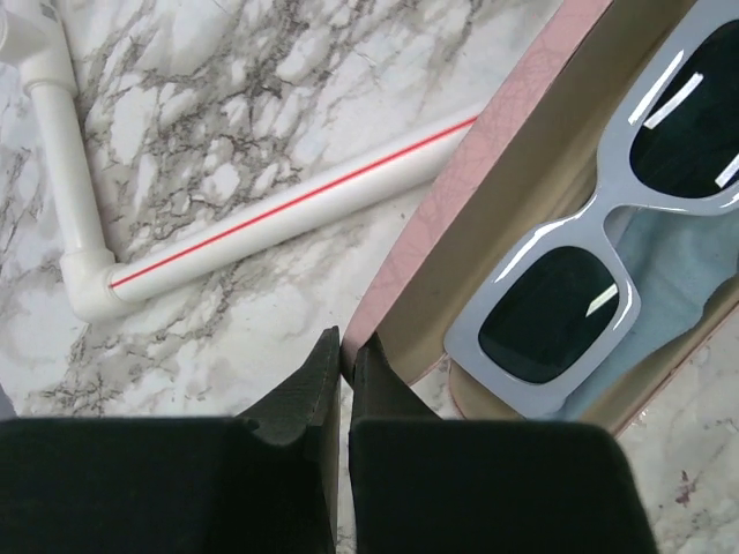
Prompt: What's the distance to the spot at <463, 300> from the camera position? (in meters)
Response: Around 0.160m

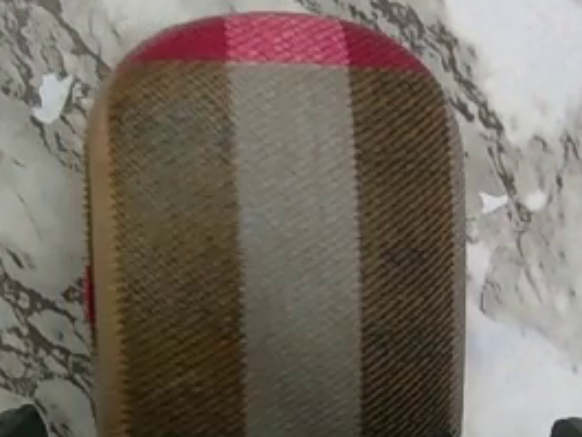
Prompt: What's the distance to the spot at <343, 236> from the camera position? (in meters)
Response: Around 0.130m

